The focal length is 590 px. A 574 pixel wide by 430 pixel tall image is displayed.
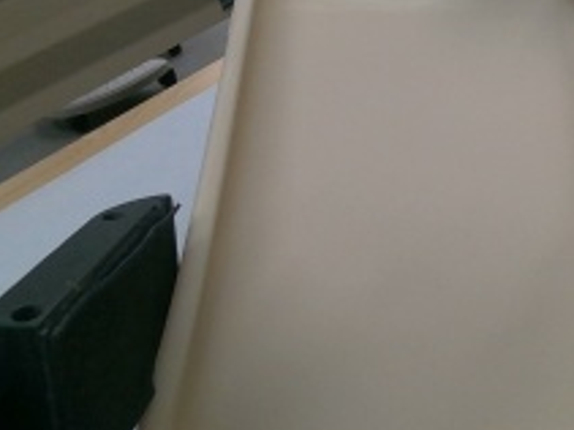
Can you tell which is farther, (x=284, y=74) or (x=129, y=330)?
(x=284, y=74)

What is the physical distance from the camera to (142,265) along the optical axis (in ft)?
0.283

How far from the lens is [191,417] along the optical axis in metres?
0.094

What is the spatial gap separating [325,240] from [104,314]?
45mm

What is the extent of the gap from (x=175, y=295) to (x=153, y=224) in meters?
0.013

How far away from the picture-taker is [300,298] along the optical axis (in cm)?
10.2

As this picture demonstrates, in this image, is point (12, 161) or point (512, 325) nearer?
point (512, 325)

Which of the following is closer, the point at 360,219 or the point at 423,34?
the point at 360,219

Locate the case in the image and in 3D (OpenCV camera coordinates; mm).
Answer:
(420, 202), at (26, -2, 112)

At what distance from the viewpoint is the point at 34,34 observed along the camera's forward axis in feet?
4.359

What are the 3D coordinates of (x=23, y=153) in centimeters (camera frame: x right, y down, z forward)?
(-84.1, -20.0, 199.1)

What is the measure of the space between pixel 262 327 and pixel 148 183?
0.286 m

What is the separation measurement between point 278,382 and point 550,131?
0.074 meters

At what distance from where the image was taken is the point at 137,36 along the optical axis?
1.448 m

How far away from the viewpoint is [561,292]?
93mm

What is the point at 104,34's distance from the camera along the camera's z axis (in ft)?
4.617

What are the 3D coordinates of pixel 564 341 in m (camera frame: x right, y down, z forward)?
(0.044, 0.020, 0.089)

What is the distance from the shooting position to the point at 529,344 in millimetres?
91
